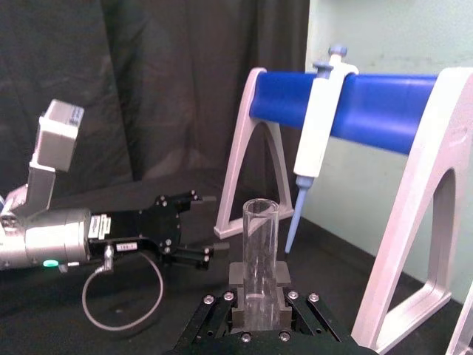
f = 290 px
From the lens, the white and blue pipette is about 29.4 cm away.
